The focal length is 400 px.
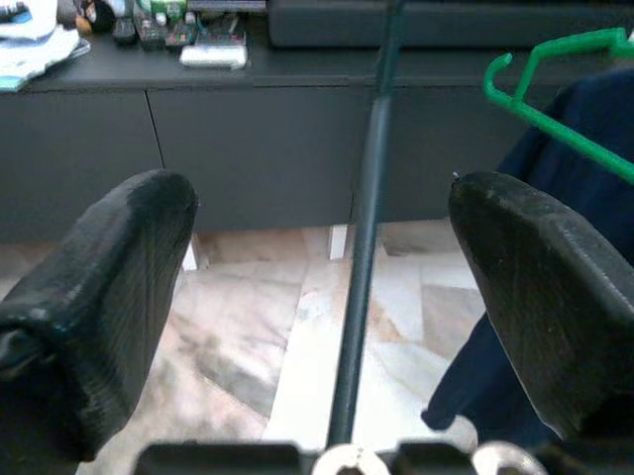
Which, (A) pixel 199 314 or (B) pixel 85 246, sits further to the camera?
(A) pixel 199 314

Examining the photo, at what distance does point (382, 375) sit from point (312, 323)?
214mm

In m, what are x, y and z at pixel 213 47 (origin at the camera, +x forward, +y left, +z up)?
(0.749, 0.193, 0.347)

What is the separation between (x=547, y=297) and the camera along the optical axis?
2.58 inches

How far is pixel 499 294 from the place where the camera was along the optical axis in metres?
0.08

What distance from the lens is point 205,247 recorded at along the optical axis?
1.19 metres

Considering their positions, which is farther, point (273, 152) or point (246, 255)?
point (246, 255)

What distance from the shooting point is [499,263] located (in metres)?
0.08

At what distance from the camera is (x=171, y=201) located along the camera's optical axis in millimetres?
84

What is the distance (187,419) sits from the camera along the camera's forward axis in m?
0.82

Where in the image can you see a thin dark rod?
[359,247]

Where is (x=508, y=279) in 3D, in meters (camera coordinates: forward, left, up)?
(0.075, -0.036, -0.009)

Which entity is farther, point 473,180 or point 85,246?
point 473,180

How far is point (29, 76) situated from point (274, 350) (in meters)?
0.71

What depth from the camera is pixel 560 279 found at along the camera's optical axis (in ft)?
0.20

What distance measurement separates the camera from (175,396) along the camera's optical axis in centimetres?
85.7

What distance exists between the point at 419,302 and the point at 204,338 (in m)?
0.56
